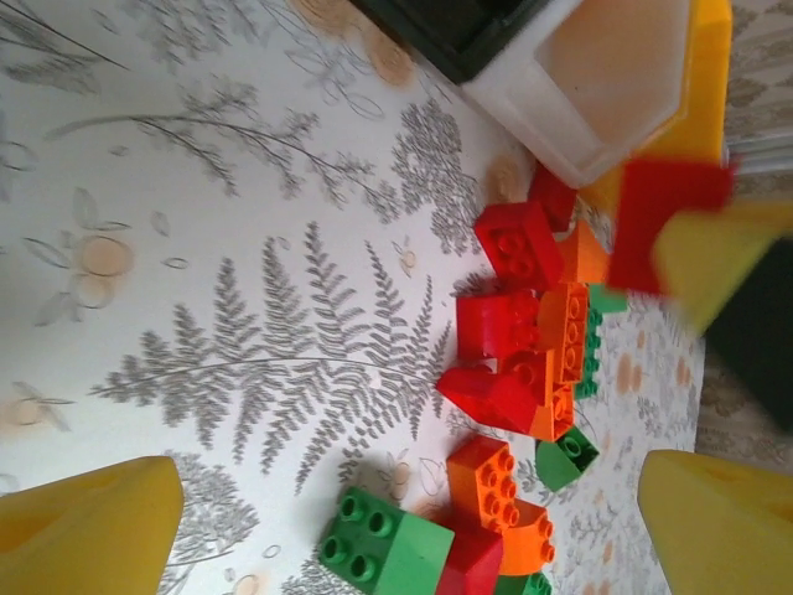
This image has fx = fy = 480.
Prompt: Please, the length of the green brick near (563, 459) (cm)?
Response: 4.2

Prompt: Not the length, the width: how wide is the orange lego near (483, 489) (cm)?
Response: 3.5

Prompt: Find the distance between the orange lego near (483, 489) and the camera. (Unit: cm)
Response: 24.4

